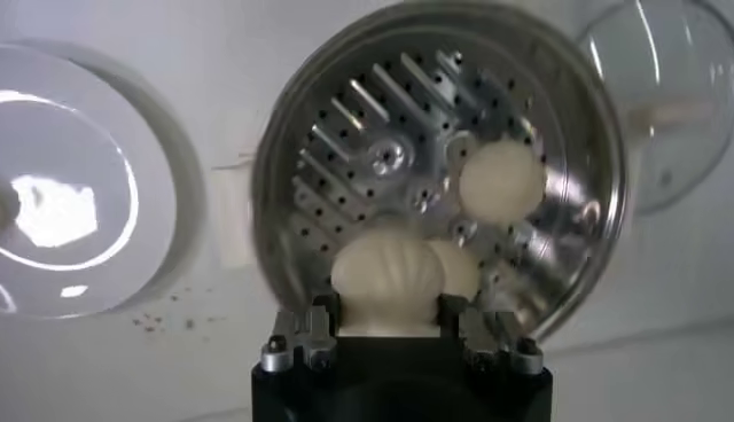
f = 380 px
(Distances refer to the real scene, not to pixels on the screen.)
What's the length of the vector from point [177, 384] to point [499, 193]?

Around 516 mm

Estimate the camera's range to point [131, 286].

Around 482 mm

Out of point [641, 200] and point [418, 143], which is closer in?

Point [418, 143]

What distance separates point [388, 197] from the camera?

Around 356 mm

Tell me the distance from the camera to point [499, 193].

Around 319 mm

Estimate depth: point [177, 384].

Around 535 mm

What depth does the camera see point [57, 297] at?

Around 483 mm

